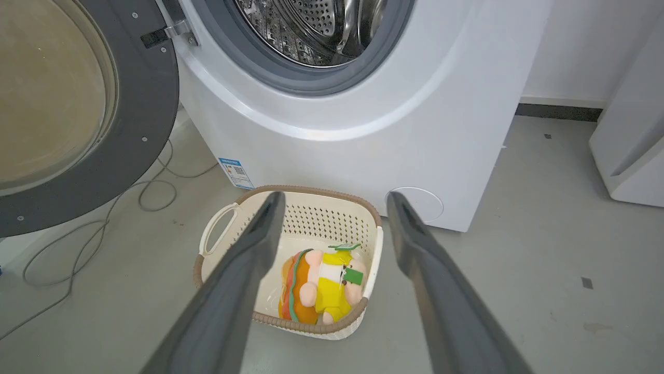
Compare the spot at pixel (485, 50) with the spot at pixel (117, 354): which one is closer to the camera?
The spot at pixel (485, 50).
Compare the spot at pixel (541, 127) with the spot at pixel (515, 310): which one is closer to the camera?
The spot at pixel (515, 310).
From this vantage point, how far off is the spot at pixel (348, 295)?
Around 40.3 centimetres.
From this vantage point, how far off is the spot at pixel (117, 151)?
Around 40.0 centimetres.
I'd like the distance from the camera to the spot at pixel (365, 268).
Around 43.3 centimetres.
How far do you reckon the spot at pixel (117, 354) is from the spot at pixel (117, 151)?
Around 41.0 centimetres.
